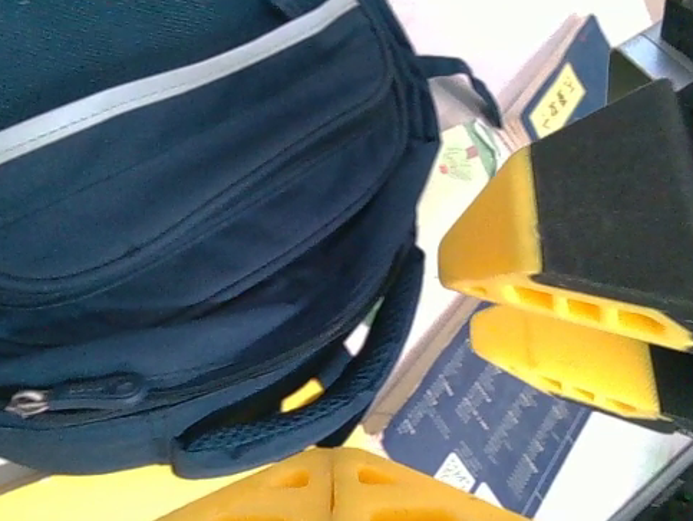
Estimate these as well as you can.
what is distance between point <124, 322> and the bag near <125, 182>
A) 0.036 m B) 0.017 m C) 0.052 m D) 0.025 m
C
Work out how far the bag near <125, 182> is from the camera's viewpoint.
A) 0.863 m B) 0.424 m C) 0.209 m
C
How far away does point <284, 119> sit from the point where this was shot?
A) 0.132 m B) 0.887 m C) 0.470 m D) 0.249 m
D
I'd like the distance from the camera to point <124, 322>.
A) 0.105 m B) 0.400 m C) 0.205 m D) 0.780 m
C
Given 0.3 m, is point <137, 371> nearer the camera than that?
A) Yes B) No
A
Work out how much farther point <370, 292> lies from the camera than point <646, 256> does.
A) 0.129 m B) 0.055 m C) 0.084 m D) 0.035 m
A
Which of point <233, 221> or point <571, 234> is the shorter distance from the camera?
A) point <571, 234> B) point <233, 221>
A
